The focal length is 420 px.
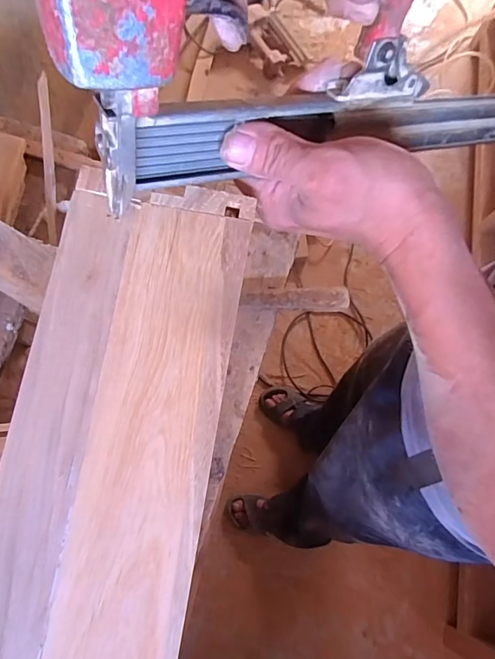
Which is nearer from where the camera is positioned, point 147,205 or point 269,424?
point 147,205

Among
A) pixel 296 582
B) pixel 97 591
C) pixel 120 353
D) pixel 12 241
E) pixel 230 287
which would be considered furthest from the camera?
pixel 296 582

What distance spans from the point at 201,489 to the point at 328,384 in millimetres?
1180

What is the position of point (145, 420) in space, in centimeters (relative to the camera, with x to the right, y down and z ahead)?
(-5.7, 5.1, 22.0)

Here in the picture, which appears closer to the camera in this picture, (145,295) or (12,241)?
(145,295)

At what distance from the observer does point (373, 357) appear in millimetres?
857

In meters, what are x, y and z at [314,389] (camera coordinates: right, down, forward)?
(0.196, 0.202, 1.342)

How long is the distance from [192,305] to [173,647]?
18.1 centimetres

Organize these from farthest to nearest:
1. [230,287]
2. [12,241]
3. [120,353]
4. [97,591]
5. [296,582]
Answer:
[296,582], [12,241], [230,287], [120,353], [97,591]

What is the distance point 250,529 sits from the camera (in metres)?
1.160

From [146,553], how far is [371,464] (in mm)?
443

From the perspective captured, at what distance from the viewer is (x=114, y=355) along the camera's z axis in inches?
8.99

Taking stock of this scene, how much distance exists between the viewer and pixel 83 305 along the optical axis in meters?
0.234

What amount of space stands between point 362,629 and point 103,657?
4.093 ft

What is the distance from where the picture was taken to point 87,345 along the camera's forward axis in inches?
8.92

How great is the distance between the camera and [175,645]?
0.603ft

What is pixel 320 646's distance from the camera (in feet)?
3.685

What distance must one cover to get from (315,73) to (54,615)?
33.6 cm

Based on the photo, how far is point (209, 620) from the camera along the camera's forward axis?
1.100 m

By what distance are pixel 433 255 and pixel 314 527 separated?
88.9 cm

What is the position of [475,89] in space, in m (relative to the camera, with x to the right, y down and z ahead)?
(0.719, -0.753, 1.656)

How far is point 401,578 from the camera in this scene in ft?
4.077

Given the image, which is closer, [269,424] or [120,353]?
[120,353]
